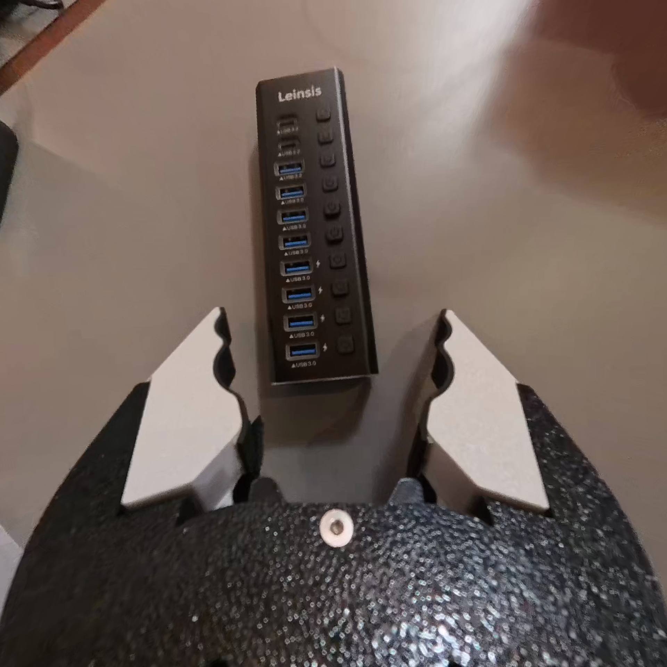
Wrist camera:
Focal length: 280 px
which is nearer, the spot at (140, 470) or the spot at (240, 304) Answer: the spot at (140, 470)
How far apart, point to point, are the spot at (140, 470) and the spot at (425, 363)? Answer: approx. 12.5cm
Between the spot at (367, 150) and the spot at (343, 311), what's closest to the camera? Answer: the spot at (343, 311)
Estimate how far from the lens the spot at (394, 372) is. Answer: approx. 14.7cm
